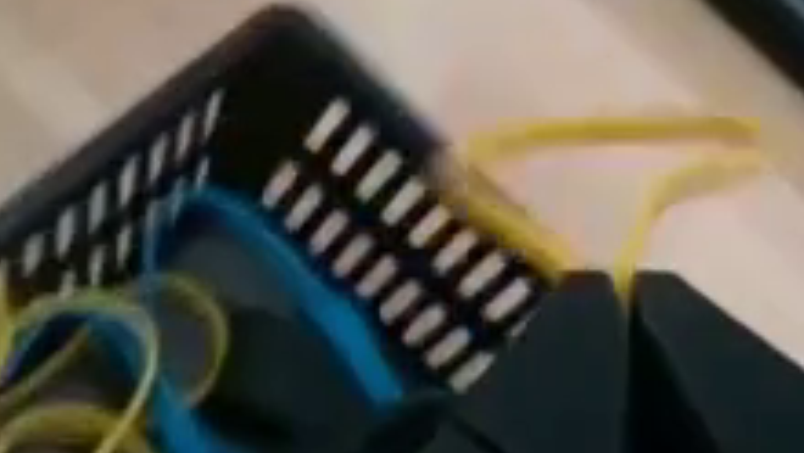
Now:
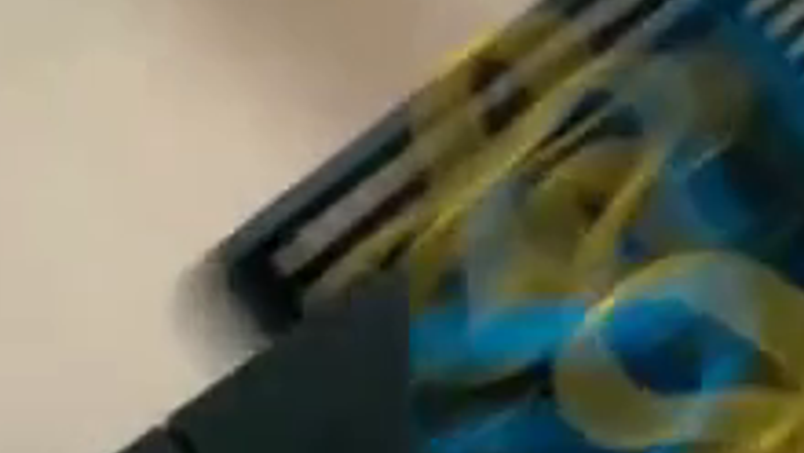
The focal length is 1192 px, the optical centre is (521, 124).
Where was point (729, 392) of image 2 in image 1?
out of view
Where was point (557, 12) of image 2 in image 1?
[5, 234]
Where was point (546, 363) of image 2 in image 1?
out of view
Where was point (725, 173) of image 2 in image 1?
[230, 406]
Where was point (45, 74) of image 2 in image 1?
out of view
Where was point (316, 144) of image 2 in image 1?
out of view
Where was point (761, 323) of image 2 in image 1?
out of view
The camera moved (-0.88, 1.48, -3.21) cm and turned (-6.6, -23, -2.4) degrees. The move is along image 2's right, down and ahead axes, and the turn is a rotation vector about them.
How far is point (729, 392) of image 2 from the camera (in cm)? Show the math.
Match in image 1: out of view, so can't triangulate
Depth by eye: about 22.8 cm
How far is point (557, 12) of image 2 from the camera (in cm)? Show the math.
Match in image 1: (5, 234)
Lens distortion: small
With the camera's turn undone = (5, 234) rotated by (6.6, 23, 2.4) degrees = (513, 81)
Disparity in y = 81 - 12 = 69 px
Pixels from centre = 81 - 124 = -43 px
Depth = (focal length * move down - pixels from centre * move ahead) / disparity = (1192 * 1.48 - (-43) * (-3.21)) / 69 = (1764.16 - 138.03) / 69 = 1626.13 / 69 = 23.6 cm
